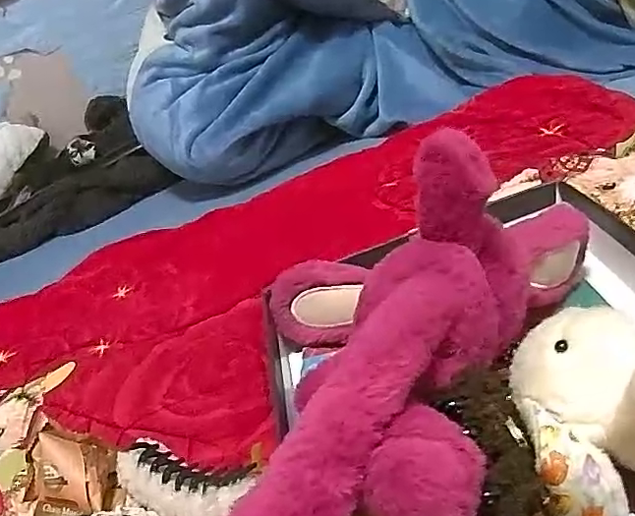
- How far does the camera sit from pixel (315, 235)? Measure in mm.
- Estimated at 533 mm.
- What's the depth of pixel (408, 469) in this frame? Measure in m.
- Roughly 0.172 m from the viewpoint.
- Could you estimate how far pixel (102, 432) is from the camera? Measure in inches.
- I'd say 14.7 in.
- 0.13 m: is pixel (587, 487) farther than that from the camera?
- Yep.
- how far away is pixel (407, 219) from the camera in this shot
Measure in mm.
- Looks like 503 mm.
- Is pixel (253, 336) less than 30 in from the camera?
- Yep.
